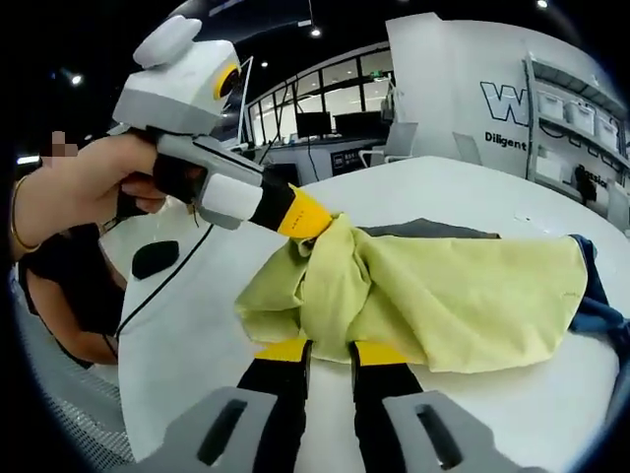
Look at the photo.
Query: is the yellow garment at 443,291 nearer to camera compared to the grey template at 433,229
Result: Yes
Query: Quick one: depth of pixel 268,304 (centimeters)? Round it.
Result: 13 centimetres
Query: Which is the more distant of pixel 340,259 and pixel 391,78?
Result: Pixel 391,78
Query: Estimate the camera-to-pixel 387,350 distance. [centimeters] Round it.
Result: 9 centimetres
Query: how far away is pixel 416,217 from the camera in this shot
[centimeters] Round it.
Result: 29 centimetres
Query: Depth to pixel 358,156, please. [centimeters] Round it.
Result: 208 centimetres
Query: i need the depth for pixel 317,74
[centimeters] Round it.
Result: 315 centimetres
